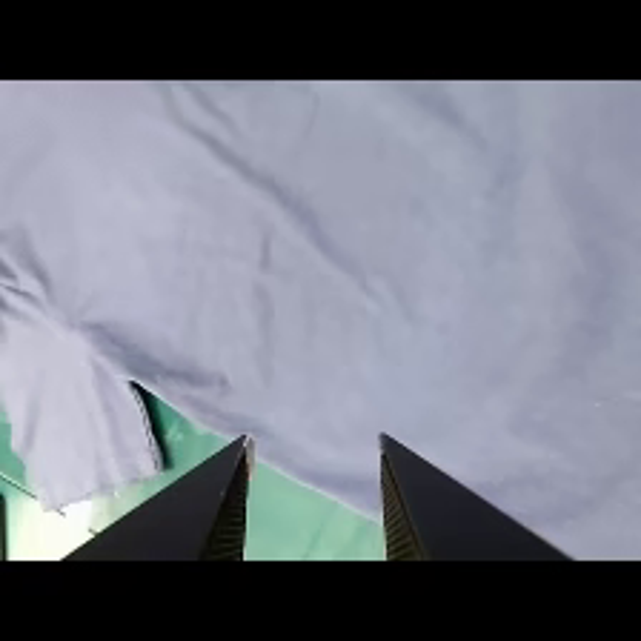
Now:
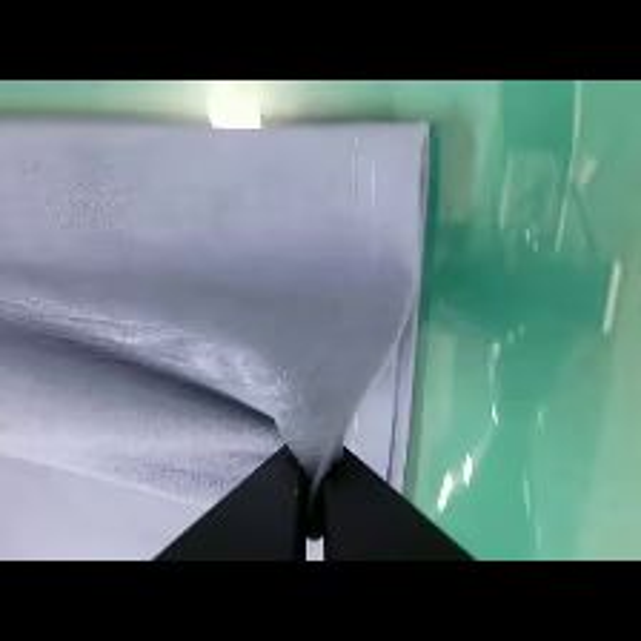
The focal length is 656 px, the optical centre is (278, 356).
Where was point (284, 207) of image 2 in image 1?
out of view
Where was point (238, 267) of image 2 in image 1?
out of view
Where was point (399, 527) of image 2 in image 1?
on the gripper
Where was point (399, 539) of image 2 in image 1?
on the gripper
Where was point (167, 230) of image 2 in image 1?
out of view
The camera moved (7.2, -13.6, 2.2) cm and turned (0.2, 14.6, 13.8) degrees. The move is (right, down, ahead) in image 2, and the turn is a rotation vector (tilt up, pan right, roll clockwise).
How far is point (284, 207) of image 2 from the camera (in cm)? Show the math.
In image 1: out of view, so can't triangulate
Estimated depth ≈ 24.0 cm
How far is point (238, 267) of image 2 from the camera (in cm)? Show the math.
In image 1: out of view, so can't triangulate
Estimated depth ≈ 25.0 cm
